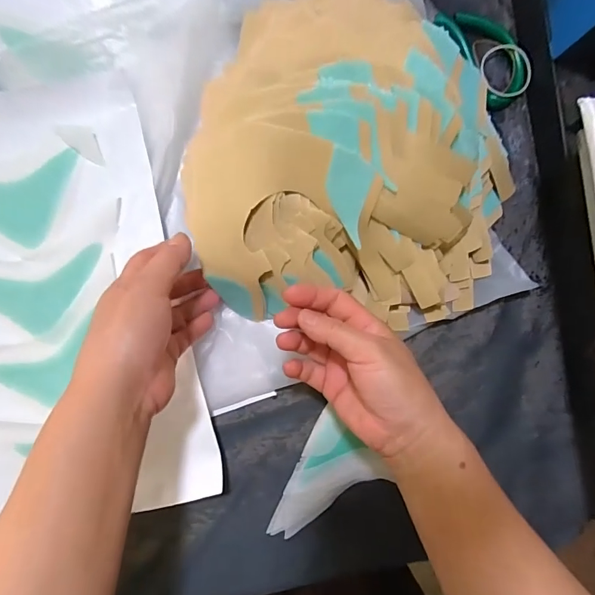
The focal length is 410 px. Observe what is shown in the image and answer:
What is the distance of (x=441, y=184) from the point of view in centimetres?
33.4

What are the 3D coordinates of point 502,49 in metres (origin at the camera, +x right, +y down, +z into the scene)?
(0.195, -0.234, 0.421)

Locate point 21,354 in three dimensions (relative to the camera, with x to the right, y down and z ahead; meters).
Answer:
(-0.248, 0.053, 0.363)

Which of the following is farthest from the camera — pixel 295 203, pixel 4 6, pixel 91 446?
pixel 4 6

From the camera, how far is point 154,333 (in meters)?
0.254

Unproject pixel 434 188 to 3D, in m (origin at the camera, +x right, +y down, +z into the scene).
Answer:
(0.107, -0.084, 0.335)

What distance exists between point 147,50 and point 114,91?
0.044m

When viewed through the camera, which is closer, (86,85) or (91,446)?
(91,446)

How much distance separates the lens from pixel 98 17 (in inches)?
14.87

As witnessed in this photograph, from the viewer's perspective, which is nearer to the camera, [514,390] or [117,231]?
[117,231]

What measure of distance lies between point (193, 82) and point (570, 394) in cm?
47.1

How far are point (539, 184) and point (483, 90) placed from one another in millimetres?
106

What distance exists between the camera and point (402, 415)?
27.8 centimetres

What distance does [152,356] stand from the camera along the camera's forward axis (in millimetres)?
249

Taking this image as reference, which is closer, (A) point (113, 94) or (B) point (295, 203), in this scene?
(B) point (295, 203)

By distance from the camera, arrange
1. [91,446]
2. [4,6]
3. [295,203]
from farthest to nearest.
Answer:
[4,6] > [295,203] > [91,446]

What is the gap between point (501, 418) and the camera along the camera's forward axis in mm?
419

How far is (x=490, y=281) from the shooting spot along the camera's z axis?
0.410 m

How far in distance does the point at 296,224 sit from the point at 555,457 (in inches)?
14.10

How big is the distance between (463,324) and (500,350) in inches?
1.94

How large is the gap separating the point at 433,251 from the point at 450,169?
2.81 inches

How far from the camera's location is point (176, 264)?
282mm

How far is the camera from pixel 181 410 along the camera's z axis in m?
0.362
